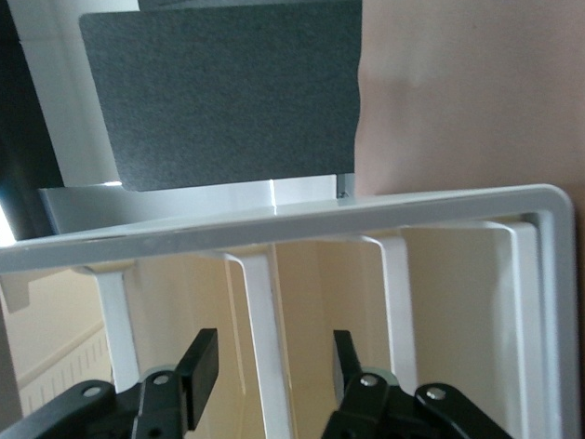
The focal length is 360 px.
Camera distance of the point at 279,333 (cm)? approximately 17.0 cm
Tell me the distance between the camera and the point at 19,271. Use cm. approximately 15.6 cm
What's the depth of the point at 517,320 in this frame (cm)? approximately 18.6 cm
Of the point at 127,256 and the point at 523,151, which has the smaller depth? the point at 127,256
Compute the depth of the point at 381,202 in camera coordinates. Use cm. approximately 16.7 cm
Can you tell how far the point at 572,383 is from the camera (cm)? approximately 17.7 cm
